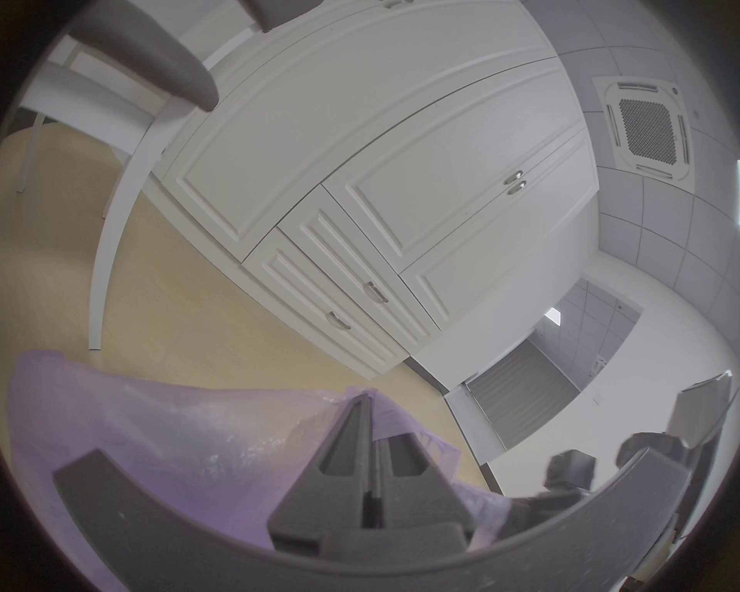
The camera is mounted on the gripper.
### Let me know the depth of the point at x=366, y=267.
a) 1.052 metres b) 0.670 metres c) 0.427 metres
b

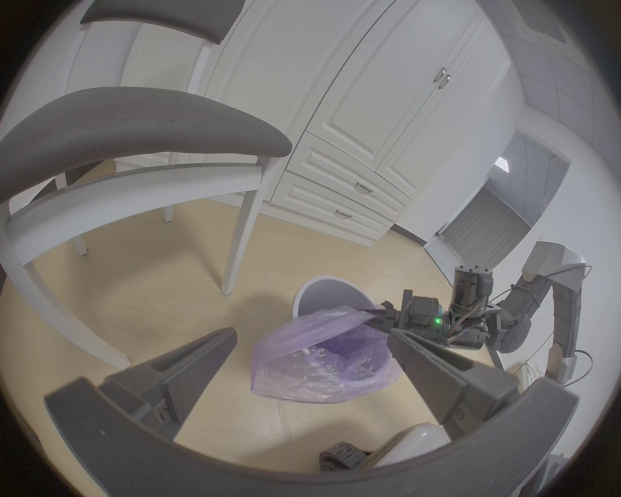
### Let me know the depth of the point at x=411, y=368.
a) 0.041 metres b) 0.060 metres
b

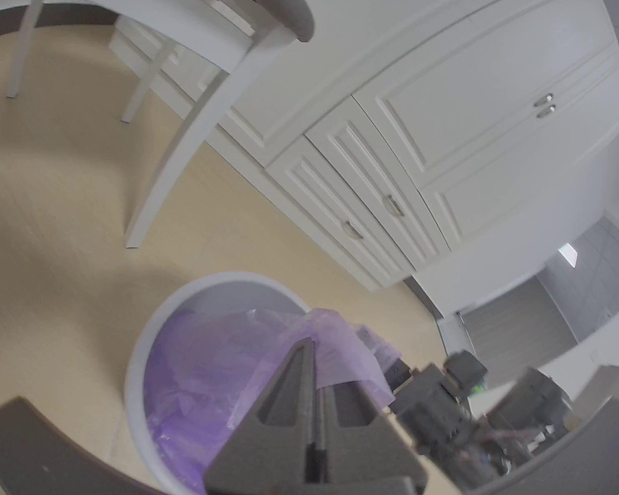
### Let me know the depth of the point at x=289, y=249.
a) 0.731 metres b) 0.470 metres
a

